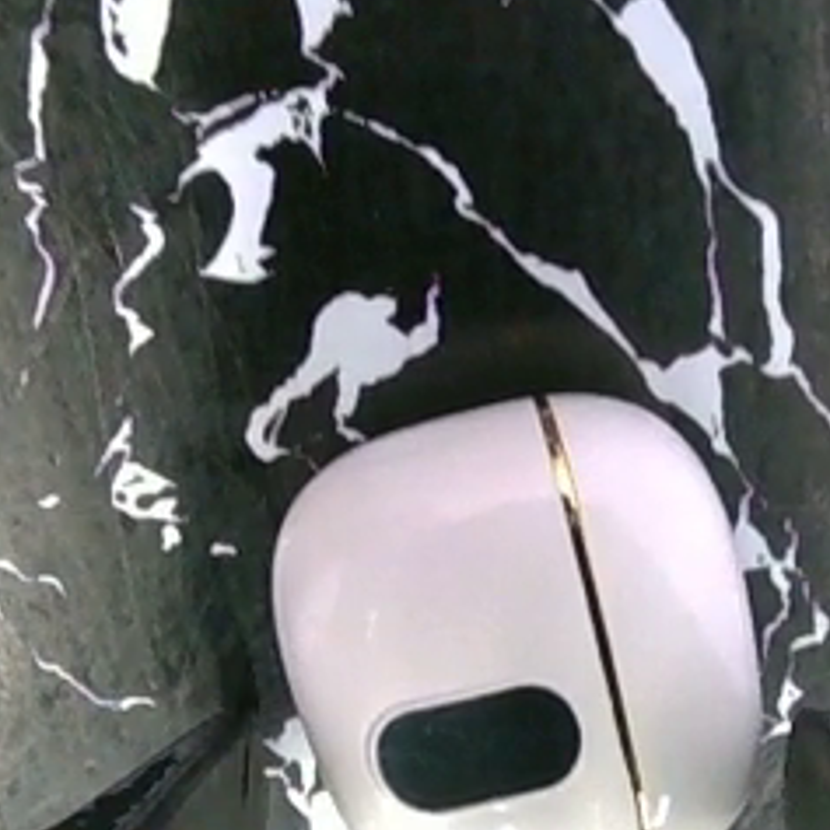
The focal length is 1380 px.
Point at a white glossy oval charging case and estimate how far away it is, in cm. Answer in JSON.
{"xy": [502, 558], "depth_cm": 12.8}
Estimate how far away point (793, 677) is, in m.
0.159
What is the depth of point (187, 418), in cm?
13.4
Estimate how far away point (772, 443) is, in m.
0.144
